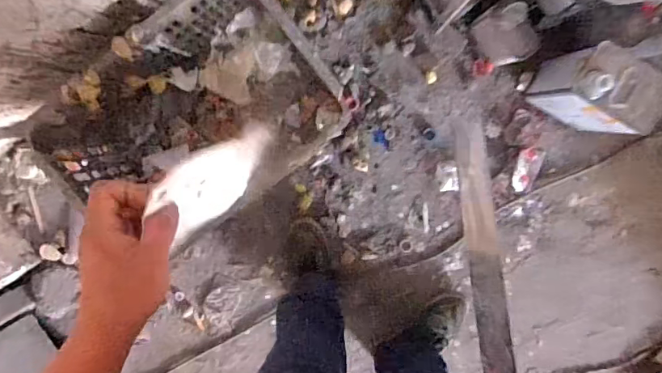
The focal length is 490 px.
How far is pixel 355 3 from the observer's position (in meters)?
1.09

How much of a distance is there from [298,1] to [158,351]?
90.6cm

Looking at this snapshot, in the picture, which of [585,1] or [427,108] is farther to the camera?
[427,108]

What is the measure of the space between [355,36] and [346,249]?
49.3cm

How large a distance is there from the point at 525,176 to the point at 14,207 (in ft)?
3.90

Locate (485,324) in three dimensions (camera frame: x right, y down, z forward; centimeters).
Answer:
(14.1, 12.5, 43.2)

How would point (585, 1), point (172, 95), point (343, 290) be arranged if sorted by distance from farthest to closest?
point (343, 290)
point (172, 95)
point (585, 1)

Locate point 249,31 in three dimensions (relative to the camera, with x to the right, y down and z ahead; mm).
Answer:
(-173, -333, 1062)

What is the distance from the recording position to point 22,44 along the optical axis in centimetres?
78.2

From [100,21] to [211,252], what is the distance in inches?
21.46

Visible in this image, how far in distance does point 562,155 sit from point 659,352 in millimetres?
563

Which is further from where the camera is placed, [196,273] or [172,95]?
[196,273]

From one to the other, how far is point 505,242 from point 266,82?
677 mm

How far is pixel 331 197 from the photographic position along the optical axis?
1.14m

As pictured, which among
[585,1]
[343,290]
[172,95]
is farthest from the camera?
[343,290]

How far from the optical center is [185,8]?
85.9 centimetres

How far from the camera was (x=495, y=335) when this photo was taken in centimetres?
42.8

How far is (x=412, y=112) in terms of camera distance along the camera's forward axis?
1.12 m

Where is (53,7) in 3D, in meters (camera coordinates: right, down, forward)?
(-0.405, -0.262, 0.743)

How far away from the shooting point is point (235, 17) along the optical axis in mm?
1032

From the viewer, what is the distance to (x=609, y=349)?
3.824 ft

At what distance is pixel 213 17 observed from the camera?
3.235ft
